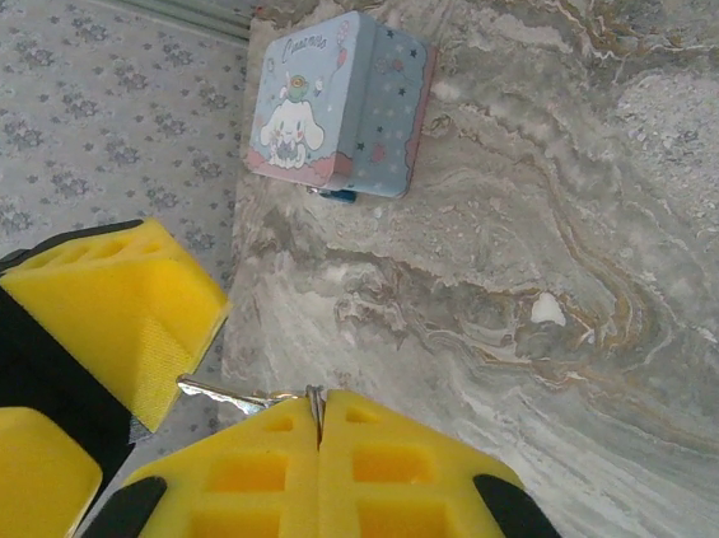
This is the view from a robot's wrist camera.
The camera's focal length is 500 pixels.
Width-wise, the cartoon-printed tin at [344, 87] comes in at 12.6cm.
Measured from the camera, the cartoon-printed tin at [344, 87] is 35.5cm away.
